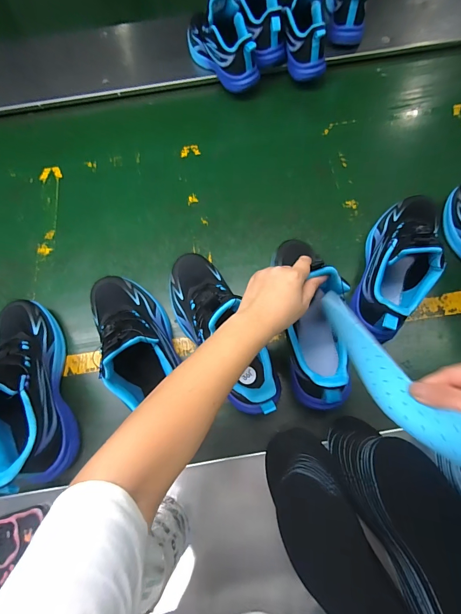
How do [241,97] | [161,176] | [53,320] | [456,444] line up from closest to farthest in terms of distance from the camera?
[456,444] < [53,320] < [161,176] < [241,97]

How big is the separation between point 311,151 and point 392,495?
641mm

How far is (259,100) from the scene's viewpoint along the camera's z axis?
76.7 cm

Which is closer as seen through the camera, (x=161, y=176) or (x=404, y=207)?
(x=404, y=207)

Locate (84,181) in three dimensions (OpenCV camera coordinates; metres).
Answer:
(-0.311, -0.269, 0.691)

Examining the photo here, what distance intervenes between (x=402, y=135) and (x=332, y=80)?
0.238 meters

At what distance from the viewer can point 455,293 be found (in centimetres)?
55.3

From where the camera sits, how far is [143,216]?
2.089 feet

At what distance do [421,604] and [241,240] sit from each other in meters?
0.572

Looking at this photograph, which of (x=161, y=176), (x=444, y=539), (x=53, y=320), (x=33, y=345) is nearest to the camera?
(x=444, y=539)

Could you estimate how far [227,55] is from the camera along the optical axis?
67.4 cm

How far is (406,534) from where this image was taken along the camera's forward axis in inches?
15.70

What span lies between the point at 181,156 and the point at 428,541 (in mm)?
770

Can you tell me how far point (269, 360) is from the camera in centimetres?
43.6

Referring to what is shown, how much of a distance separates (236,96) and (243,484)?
2.819ft

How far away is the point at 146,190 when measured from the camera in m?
0.661

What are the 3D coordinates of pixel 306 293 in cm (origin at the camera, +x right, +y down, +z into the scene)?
(8.7, -1.5, 36.3)

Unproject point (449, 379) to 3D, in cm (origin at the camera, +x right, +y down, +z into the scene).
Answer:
(17.1, 5.7, 24.9)

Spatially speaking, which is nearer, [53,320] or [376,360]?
[376,360]

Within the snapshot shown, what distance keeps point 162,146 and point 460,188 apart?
1.976 feet

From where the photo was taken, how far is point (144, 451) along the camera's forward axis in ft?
0.801

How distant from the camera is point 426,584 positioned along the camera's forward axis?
377 millimetres

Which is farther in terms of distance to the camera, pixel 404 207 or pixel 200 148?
pixel 200 148
